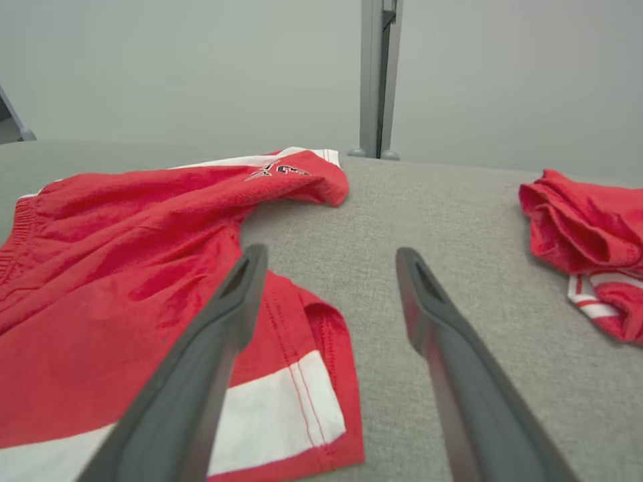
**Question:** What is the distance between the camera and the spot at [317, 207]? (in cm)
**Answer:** 29.6

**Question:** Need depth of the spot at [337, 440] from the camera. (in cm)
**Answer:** 14.2

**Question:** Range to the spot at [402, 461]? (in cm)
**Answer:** 14.1

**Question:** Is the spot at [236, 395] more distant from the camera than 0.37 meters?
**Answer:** no

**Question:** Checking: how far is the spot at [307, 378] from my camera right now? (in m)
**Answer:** 0.158

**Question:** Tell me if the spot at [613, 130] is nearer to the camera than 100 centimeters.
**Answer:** yes

